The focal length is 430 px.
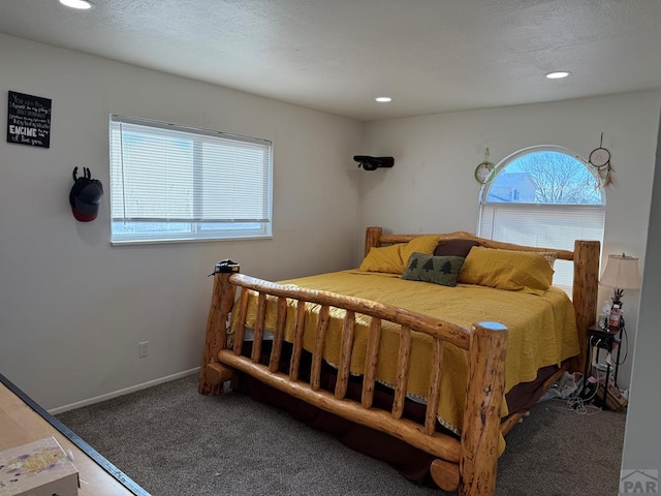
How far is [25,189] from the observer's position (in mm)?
2520

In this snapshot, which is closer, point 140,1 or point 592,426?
point 140,1

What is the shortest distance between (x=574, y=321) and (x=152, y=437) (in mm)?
3017

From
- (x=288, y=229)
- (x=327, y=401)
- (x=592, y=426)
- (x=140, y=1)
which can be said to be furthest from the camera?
(x=288, y=229)

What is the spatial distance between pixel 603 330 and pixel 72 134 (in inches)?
150

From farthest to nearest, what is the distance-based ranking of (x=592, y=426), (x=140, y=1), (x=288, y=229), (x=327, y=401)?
(x=288, y=229) → (x=592, y=426) → (x=327, y=401) → (x=140, y=1)

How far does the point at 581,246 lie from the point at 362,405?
2162 mm

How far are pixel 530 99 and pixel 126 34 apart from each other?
2.96 meters

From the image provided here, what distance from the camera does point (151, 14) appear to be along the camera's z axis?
207 cm

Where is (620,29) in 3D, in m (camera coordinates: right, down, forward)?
(1.38, -1.04, 2.06)

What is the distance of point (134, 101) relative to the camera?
2941 mm

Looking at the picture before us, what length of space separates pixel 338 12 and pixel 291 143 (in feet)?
6.75

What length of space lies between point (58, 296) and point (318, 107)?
2.64 meters

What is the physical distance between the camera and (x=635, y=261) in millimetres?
3016

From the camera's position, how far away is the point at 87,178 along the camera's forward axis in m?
2.72

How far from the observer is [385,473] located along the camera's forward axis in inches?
86.7

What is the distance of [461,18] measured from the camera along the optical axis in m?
1.99

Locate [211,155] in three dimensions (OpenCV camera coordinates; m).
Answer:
(-0.95, -0.73, 3.43)

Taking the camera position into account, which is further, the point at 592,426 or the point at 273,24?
the point at 592,426

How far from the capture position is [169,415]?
2738mm

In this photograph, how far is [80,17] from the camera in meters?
2.13

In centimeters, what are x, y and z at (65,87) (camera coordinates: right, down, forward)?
(-161, -98, 262)

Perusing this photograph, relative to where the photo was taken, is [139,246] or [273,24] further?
[139,246]
